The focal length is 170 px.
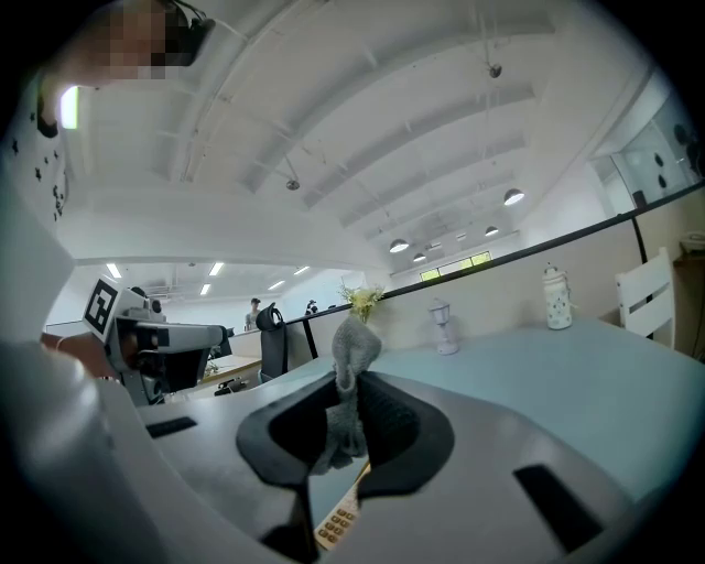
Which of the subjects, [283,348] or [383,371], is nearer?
[383,371]

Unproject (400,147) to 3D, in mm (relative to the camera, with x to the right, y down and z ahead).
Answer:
(859, -2553, 2444)

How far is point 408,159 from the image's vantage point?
2.92 meters

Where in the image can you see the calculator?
(339, 513)

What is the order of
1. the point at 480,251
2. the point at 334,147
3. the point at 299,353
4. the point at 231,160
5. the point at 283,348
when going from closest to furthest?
the point at 283,348, the point at 299,353, the point at 231,160, the point at 334,147, the point at 480,251

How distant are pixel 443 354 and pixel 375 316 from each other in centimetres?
34.9

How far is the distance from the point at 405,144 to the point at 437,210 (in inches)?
103.44

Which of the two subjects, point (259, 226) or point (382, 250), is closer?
point (259, 226)

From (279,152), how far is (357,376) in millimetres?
3069

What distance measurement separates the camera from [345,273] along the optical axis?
16.749 feet

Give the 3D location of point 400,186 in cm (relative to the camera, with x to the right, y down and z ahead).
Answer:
(120.3, -256.5, 378.6)

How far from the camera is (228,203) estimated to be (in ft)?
7.78

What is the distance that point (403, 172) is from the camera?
10.848ft

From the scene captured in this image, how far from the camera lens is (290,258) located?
3216 mm

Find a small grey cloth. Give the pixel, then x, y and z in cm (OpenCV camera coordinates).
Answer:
(349,369), at (-0.2, 5.1, 9.7)

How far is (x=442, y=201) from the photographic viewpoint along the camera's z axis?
167.57 inches

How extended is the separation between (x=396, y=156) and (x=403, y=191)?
3.426 feet

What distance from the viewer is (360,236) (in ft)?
16.98

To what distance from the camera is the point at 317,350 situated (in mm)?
986
